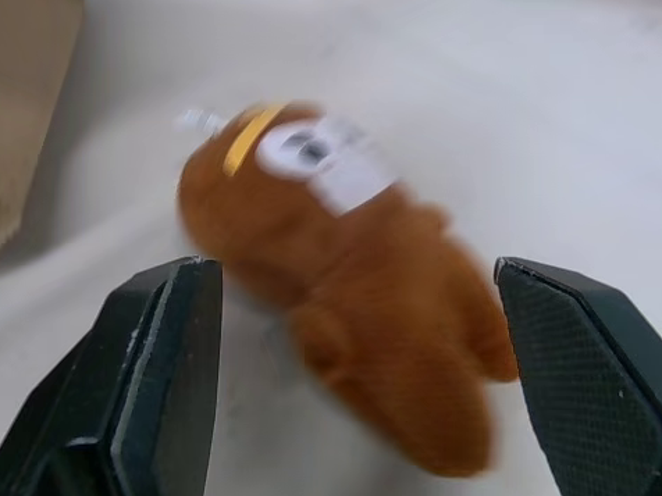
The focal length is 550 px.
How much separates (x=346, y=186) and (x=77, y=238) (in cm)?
8.4

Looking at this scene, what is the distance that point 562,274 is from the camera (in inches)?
3.53

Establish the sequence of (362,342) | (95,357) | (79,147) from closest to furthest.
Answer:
(95,357), (362,342), (79,147)

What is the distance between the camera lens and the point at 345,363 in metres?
0.13

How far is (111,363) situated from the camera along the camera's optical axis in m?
0.06

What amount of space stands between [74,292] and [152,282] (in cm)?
8.8

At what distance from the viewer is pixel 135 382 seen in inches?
2.42

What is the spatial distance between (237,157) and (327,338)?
0.06 m

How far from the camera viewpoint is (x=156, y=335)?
68 mm

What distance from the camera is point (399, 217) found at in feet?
0.48

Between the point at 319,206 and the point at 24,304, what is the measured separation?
0.09 metres

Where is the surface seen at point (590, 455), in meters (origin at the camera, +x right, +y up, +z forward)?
(0.034, -0.027, 0.075)

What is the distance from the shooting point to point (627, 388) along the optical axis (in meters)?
0.07

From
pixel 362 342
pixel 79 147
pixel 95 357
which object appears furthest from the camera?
pixel 79 147

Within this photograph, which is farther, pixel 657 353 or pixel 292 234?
pixel 292 234

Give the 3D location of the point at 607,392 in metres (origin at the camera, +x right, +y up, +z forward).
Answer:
(0.034, -0.018, 0.070)

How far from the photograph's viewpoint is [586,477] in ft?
0.25

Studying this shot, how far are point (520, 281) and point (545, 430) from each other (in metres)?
0.03

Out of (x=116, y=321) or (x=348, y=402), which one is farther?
(x=348, y=402)

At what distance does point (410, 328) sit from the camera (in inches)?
5.11

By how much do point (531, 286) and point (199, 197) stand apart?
8.9 cm

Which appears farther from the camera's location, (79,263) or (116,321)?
(79,263)

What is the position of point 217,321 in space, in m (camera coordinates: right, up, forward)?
(-0.020, -0.013, 0.094)
